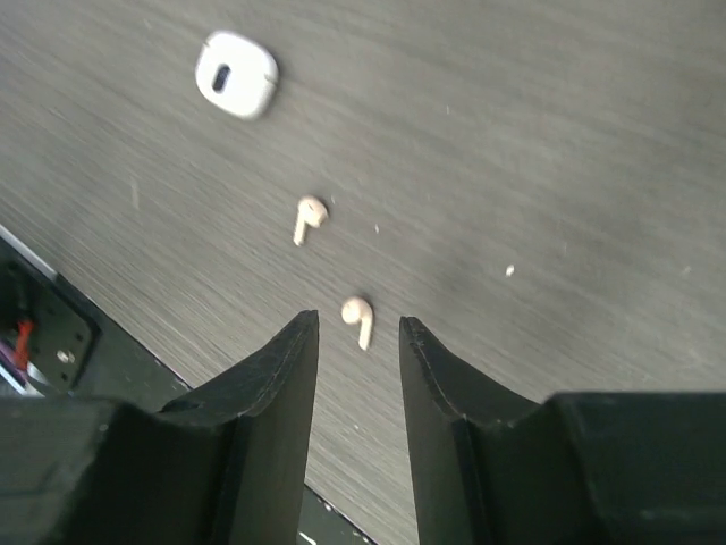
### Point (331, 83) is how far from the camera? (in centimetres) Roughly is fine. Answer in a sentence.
Point (331, 83) lies at roughly 27 cm from the camera.

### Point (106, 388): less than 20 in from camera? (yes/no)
yes

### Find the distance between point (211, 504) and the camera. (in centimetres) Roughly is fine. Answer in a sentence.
Relative to the camera, point (211, 504) sits at a depth of 6 cm.

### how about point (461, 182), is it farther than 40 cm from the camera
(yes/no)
no

